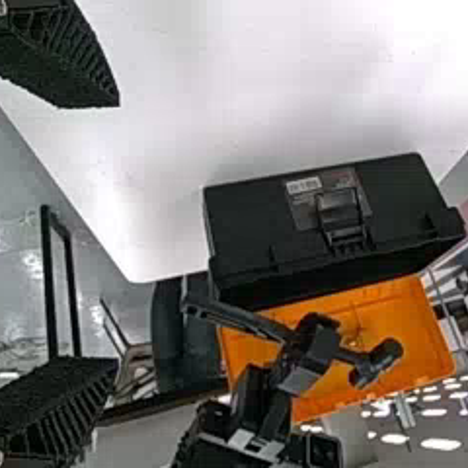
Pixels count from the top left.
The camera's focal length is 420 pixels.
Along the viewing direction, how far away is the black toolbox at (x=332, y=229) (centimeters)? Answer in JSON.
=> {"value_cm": 54.6}
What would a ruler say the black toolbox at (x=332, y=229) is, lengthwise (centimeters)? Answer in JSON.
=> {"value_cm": 34.0}
